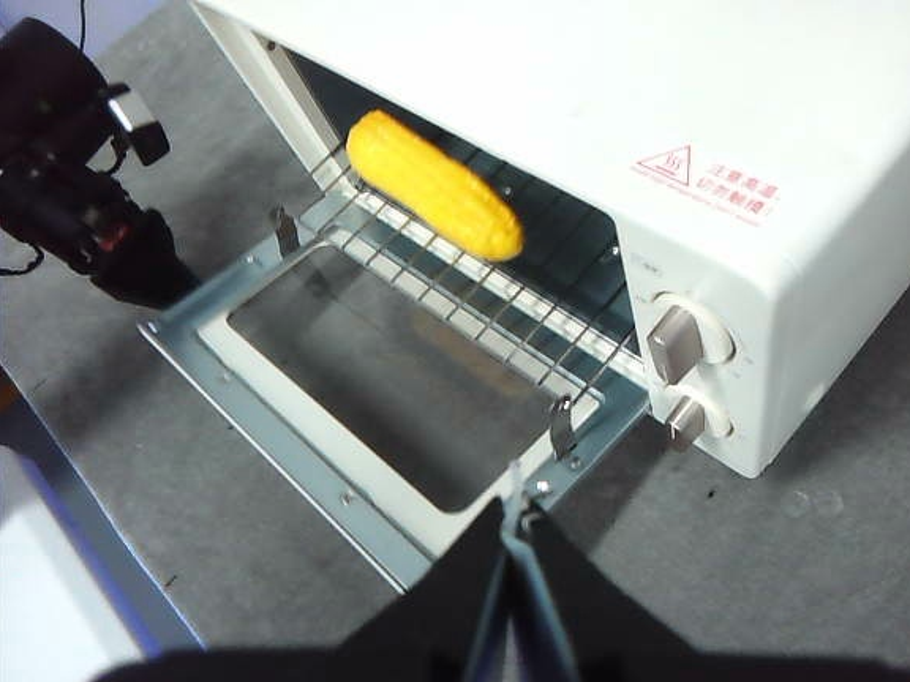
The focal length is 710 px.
Operator: Please tell me the depth of the corn as seen from the camera. Use centimeters. Return JSON.
Robot: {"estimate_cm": 37.7}
Operator: Would a 2cm slot accommodate the corn widthwise? Return JSON.
Robot: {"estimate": false}
